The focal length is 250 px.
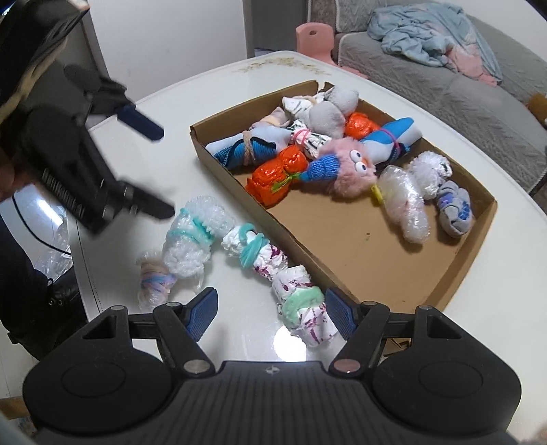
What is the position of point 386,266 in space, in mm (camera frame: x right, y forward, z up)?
(111, 226, -32)

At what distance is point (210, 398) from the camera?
4.5cm

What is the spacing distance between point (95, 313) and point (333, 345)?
234 mm

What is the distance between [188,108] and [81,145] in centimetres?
34.3

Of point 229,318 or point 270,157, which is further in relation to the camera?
point 270,157

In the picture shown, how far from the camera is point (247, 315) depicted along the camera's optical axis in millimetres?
212

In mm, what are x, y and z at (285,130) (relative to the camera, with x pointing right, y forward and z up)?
(17, 282, 121)

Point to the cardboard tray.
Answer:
(479,219)

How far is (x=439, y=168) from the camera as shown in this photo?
0.24m

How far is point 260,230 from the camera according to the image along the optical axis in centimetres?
25.7

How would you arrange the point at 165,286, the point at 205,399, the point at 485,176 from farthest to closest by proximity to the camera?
1. the point at 485,176
2. the point at 165,286
3. the point at 205,399

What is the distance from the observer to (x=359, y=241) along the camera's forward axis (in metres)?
0.24

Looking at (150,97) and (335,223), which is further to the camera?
(150,97)

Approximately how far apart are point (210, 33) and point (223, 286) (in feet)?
4.80

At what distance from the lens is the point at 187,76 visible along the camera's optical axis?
46.86 inches

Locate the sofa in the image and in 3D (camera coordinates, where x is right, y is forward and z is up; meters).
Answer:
(444, 86), at (0.732, 0.753, 0.620)

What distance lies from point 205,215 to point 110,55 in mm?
1231

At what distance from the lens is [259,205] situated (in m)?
0.22

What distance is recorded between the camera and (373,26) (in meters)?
0.93
